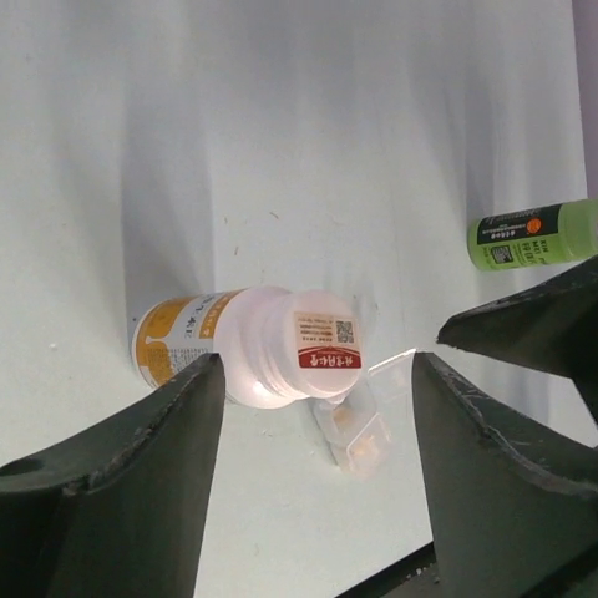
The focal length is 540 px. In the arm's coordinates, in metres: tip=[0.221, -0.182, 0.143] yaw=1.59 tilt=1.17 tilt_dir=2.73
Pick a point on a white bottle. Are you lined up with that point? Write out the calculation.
White bottle: at (280, 333)
Where the gripper would land if it went straight down: (107, 367)
Error right in the picture ≈ 0.015 m
Error up in the picture ≈ 0.012 m
Picture right, in the arm's axes = (cos(yaw), sin(yaw)) = (cos(1.59), sin(1.59)) = (-0.019, 1.000)
Picture up, in the arm's axes = (-sin(yaw), cos(yaw)) = (-1.000, -0.019)
Move = error right × picture right + error up × picture up = 0.015 × (-0.019, 1.000) + 0.012 × (-1.000, -0.019) = (-0.012, 0.015) m
Goal = tip + move = (0.221, -0.182) + (-0.012, 0.015) = (0.209, -0.167) m
Distance to move = √((-0.012)² + 0.015²) = 0.019 m
Lined up (within 0.02 m)? 0.019 < 0.02, so yes
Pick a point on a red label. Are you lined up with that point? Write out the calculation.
Red label: at (320, 358)
Where the gripper would land if it went straight down: (107, 367)
Error right in the picture ≈ 0.029 m
Error up in the picture ≈ 0.003 m
Picture right, in the arm's axes = (cos(yaw), sin(yaw)) = (cos(1.59), sin(1.59)) = (-0.019, 1.000)
Picture up, in the arm's axes = (-sin(yaw), cos(yaw)) = (-1.000, -0.019)
Move = error right × picture right + error up × picture up = 0.029 × (-0.019, 1.000) + 0.003 × (-1.000, -0.019) = (-0.004, 0.029) m
Goal = tip + move = (0.221, -0.182) + (-0.004, 0.029) = (0.217, -0.153) m
Distance to move = √((-0.004)² + 0.029²) = 0.029 m
Lined up (within 0.02 m)? 0.029 ≥ 0.02, so no
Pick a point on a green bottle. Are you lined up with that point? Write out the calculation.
Green bottle: at (555, 233)
Where the gripper would land if it went straight down: (107, 367)
Error right in the picture ≈ 0.324 m
Error up in the picture ≈ 0.104 m
Picture right, in the arm's axes = (cos(yaw), sin(yaw)) = (cos(1.59), sin(1.59)) = (-0.019, 1.000)
Picture up, in the arm's axes = (-sin(yaw), cos(yaw)) = (-1.000, -0.019)
Move = error right × picture right + error up × picture up = 0.324 × (-0.019, 1.000) + 0.104 × (-1.000, -0.019) = (-0.110, 0.322) m
Goal = tip + move = (0.221, -0.182) + (-0.110, 0.322) = (0.111, 0.140) m
Distance to move = √((-0.110)² + 0.322²) = 0.340 m
Lined up (within 0.02 m)? 0.340 ≥ 0.02, so no
